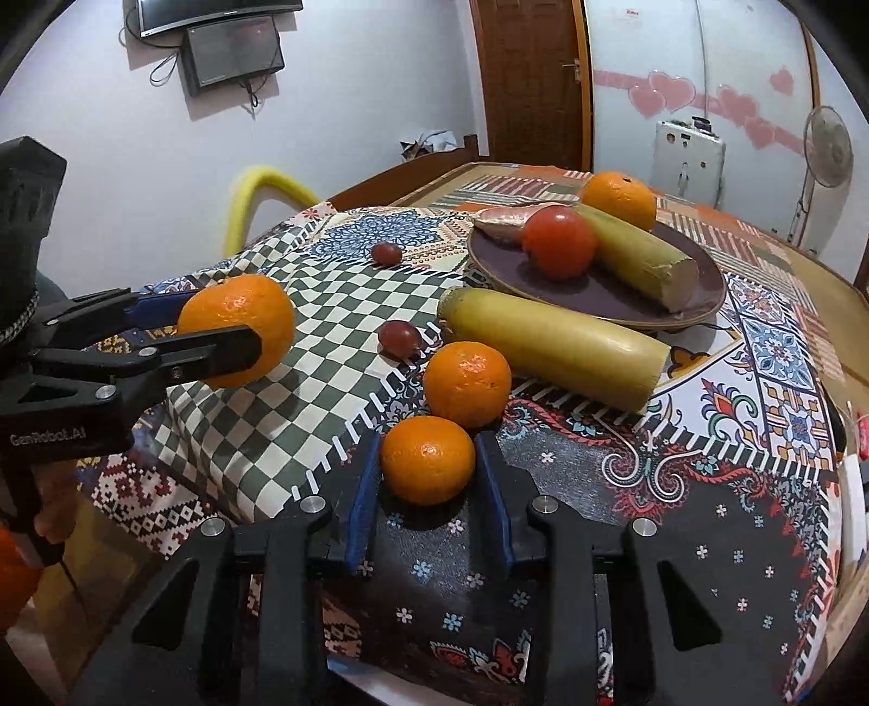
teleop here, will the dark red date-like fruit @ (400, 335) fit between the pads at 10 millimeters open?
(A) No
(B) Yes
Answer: (A)
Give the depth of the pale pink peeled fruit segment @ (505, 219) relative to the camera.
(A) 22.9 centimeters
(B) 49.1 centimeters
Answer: (A)
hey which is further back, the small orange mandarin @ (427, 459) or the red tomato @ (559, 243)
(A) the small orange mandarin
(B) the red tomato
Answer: (B)
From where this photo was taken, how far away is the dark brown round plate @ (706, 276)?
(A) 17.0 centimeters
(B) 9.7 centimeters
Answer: (A)
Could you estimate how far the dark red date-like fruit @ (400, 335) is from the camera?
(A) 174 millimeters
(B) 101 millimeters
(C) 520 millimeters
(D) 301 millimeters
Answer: (A)
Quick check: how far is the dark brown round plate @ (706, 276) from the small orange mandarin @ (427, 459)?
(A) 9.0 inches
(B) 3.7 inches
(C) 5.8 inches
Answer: (A)
